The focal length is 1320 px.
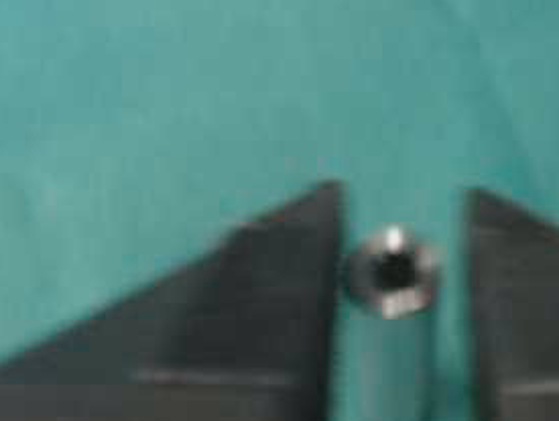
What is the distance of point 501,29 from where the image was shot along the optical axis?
0.769 ft

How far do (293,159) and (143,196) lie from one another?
2.6 centimetres

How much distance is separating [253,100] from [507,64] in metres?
0.045

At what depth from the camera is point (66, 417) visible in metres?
0.093

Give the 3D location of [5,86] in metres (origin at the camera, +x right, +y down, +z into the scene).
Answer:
(-0.048, -0.022, 0.236)

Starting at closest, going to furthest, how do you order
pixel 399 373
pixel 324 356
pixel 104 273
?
pixel 324 356 < pixel 399 373 < pixel 104 273

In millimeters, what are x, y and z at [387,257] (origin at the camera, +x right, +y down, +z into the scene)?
(13, 6, 160)

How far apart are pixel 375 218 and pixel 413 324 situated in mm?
58

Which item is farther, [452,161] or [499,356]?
[452,161]

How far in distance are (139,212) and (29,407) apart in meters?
0.129

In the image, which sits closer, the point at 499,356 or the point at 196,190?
the point at 499,356

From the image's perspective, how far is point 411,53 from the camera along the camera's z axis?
23.3 centimetres

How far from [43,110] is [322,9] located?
0.172 ft

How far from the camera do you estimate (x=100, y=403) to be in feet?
0.312

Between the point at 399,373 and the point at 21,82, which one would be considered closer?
the point at 399,373

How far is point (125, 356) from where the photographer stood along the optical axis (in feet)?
0.337

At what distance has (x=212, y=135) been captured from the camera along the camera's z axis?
22.9cm

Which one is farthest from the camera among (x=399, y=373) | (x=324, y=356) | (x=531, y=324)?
(x=399, y=373)

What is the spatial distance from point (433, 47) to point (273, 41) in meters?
0.029

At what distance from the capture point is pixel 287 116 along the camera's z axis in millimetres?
229

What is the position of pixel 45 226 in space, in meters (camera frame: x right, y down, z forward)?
(-0.038, 0.003, 0.223)

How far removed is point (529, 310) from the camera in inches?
4.47

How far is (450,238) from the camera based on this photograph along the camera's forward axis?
0.216 metres
